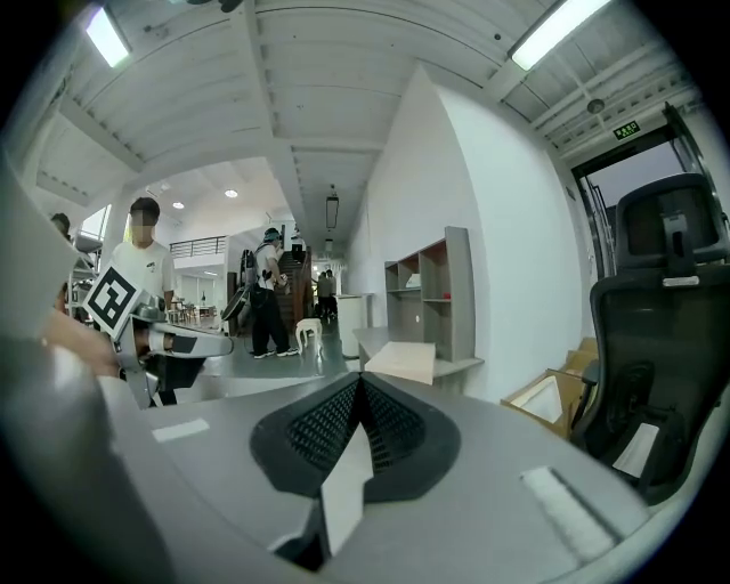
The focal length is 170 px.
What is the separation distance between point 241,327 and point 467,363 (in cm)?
384.0

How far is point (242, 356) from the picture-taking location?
6.560ft

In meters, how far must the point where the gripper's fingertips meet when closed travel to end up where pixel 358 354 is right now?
1.98

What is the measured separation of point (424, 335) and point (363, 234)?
92.38 inches

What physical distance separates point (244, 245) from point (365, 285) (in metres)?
2.88

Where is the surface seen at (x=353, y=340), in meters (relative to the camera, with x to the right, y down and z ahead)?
(-0.127, 0.621, 1.995)

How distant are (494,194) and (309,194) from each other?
9.533 ft

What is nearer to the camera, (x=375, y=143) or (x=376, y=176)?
(x=375, y=143)

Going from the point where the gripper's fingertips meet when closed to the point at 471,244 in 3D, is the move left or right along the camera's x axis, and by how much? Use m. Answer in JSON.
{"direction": "right", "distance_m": 0.504}

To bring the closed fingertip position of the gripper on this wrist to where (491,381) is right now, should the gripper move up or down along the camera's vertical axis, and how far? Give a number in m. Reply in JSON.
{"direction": "down", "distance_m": 0.367}

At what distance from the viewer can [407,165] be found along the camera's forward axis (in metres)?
1.21

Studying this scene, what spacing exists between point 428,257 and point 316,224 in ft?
11.50

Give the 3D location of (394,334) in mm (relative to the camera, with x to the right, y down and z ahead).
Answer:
(226, 349, 1255)

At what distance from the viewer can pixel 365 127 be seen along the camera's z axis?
147.2 cm

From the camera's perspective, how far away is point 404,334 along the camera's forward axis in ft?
4.06

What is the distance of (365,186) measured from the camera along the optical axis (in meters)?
2.66

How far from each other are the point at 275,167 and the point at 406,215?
183.9 cm

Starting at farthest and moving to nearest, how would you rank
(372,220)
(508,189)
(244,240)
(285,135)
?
(244,240)
(372,220)
(285,135)
(508,189)

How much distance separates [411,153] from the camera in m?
1.13

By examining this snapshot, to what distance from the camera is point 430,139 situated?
870 millimetres

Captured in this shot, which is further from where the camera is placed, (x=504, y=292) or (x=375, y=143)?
(x=375, y=143)

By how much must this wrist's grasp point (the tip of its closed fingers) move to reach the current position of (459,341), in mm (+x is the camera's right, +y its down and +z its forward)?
(426, 182, 580)

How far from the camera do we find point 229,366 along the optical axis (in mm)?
1636

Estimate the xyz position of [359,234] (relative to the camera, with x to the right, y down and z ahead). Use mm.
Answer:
(-73, -1023, 3207)

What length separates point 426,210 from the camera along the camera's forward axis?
3.454 feet

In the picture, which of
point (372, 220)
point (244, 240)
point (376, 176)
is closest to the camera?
point (376, 176)

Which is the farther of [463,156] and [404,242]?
[404,242]
